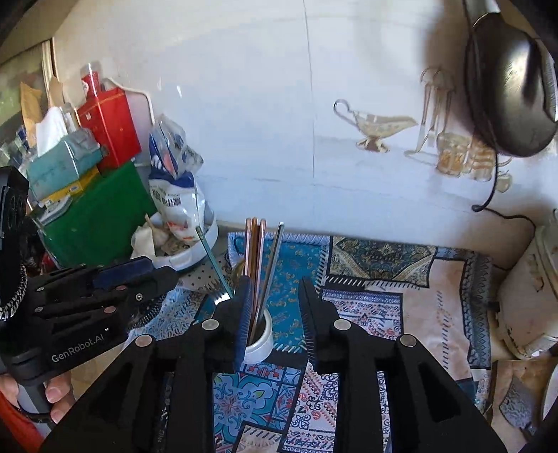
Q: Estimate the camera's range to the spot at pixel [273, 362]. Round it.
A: roughly 13 inches
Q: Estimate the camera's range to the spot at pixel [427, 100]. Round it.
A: roughly 9 inches
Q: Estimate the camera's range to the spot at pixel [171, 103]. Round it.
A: roughly 14 inches
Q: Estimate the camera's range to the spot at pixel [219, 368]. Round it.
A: roughly 3 inches
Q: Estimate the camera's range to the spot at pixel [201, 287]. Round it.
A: roughly 17 inches
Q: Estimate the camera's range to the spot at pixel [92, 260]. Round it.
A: roughly 14 inches
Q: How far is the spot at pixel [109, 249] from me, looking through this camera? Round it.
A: roughly 15 inches
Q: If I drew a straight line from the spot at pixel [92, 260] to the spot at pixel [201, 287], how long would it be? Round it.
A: roughly 10 inches
